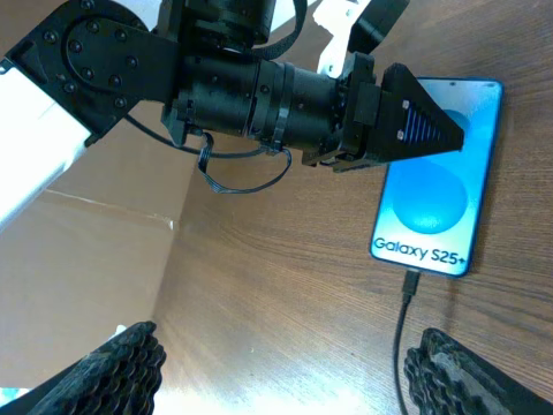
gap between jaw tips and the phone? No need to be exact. 23 cm
